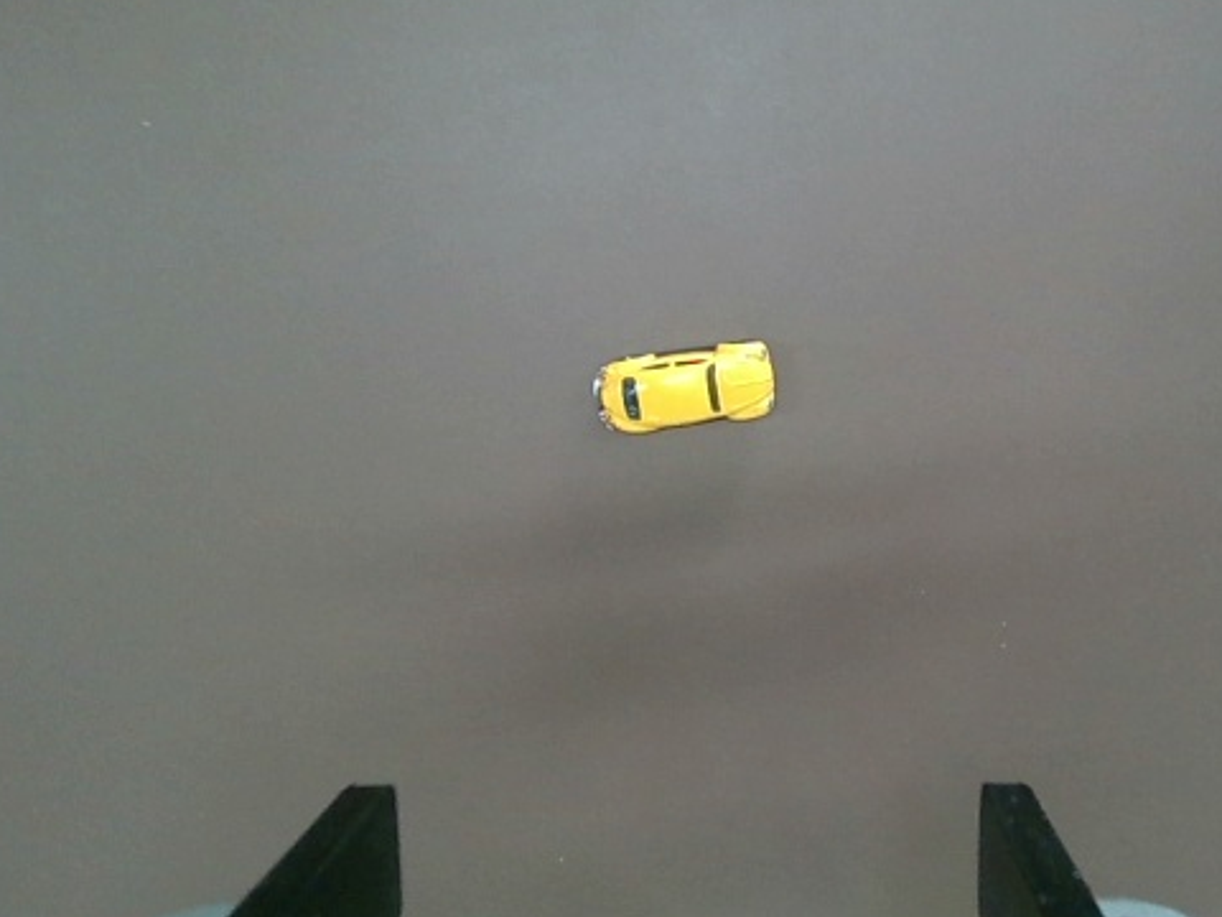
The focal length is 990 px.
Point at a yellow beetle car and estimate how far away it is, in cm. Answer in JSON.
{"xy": [686, 390], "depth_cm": 59.3}
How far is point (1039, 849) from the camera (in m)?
0.125
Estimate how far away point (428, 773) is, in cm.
66.1
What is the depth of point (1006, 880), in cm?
13.2
